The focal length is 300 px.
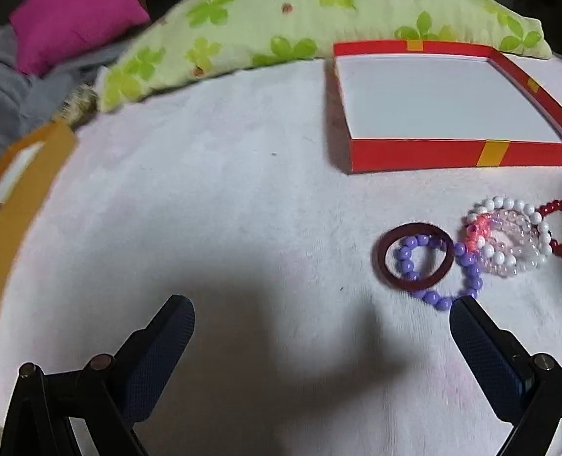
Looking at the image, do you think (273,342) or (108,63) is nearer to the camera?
(273,342)

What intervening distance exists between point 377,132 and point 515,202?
0.469ft

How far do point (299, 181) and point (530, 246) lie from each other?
0.191 meters

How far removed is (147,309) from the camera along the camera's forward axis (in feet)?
0.665

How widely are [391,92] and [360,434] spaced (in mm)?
337

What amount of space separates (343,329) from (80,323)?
0.697 feet

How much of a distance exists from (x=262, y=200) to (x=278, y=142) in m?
0.079

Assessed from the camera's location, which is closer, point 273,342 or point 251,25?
point 273,342

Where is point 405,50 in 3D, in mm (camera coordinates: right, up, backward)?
(182, 271, -369)

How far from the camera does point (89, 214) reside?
11.36 inches

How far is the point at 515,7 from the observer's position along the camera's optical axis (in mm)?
640

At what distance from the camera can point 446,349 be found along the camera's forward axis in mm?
147

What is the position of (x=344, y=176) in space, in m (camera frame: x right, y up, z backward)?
(0.052, 0.043, -0.245)

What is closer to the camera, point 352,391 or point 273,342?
point 352,391

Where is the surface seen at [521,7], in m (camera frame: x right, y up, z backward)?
(0.887, 0.846, -0.625)

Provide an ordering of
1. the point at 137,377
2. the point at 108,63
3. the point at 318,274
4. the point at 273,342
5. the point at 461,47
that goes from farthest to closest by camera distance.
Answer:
the point at 108,63
the point at 461,47
the point at 318,274
the point at 273,342
the point at 137,377

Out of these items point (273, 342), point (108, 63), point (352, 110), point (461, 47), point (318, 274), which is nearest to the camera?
point (273, 342)

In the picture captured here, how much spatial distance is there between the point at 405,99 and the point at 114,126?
435 mm

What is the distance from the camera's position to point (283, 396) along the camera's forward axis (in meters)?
0.153

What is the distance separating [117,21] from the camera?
1.775ft

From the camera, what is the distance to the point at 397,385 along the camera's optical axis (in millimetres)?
143

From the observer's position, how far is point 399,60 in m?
0.362

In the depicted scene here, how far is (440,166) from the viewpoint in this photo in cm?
22.3
